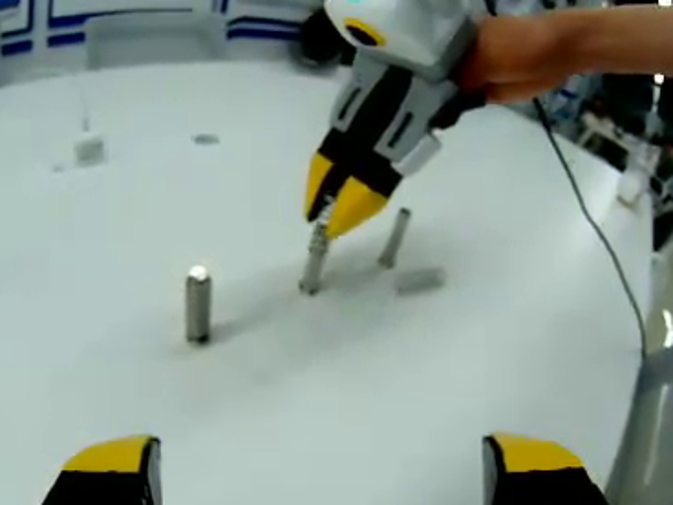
Say which is nearer to the lens: the spot at pixel 59,441 or the spot at pixel 273,96.

the spot at pixel 59,441

camera to the spot at pixel 172,257 distance pls

about 30.1cm

how far apart the spot at pixel 59,441 and the spot at pixel 392,339

about 23.8cm

I'd like the distance from the camera to the spot at pixel 138,37.

about 82.1cm

